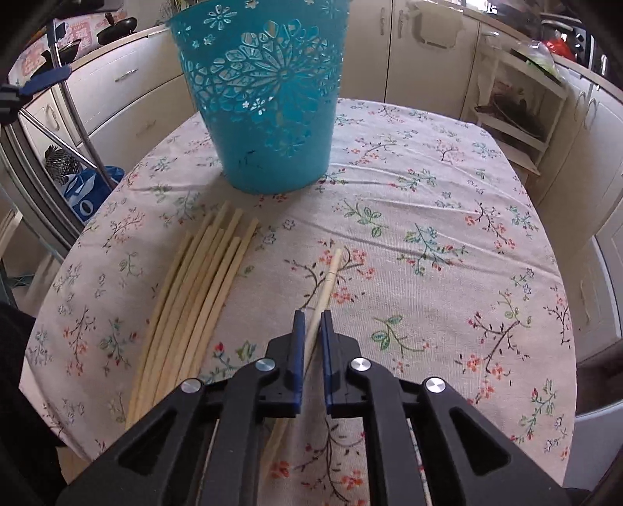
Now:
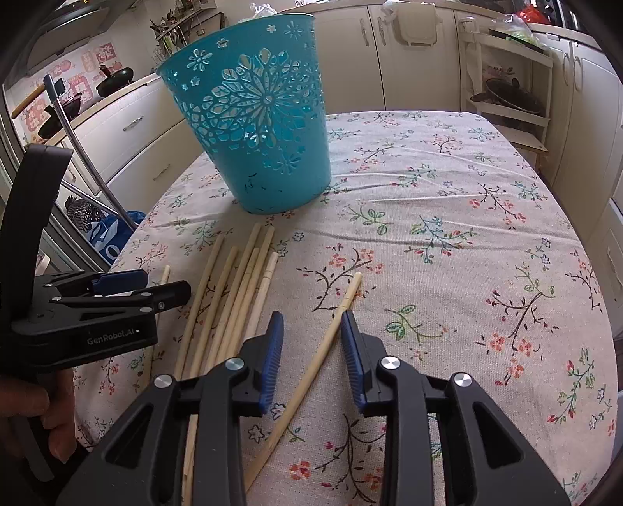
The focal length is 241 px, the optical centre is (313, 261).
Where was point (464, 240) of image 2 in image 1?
[455, 257]
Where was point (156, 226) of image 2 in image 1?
[135, 189]
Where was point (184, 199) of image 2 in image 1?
[168, 163]
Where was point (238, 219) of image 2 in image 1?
[224, 194]
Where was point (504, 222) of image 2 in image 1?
[495, 245]
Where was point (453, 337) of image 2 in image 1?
[434, 353]
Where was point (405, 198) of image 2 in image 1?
[402, 202]
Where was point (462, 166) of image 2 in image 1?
[462, 180]
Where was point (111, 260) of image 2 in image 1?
[84, 216]
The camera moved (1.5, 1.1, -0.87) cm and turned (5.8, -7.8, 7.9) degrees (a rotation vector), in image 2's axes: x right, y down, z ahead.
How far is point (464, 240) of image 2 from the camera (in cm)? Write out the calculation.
In image 1: (455, 257)
Lens distortion: too large to triangulate
Depth ≈ 14.5 cm
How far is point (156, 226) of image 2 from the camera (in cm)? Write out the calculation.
In image 1: (135, 189)
Lens distortion: too large to triangulate
Depth ≈ 25.4 cm
